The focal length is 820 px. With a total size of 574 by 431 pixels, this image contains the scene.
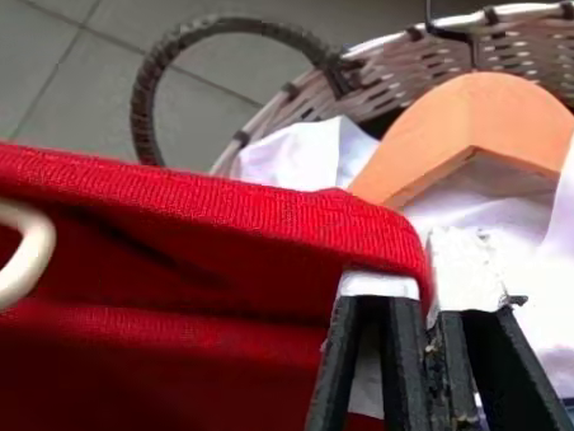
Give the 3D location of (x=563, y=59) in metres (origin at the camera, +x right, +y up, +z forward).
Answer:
(0.142, 0.080, 0.421)

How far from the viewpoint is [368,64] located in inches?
17.96

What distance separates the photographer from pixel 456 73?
44.9 cm

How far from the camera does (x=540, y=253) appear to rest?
1.213 feet

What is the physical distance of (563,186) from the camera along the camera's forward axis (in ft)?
1.198

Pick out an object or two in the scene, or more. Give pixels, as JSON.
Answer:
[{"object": "tan wooden hanger", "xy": [464, 126]}]

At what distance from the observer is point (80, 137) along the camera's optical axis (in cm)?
95.4

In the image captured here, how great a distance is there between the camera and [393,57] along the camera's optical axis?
1.488 ft

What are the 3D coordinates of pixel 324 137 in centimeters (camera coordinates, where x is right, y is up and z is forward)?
(2.1, 4.1, 45.3)

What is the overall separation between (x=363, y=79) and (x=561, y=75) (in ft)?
0.350

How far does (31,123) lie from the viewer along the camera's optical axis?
0.991m

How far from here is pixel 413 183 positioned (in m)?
0.406
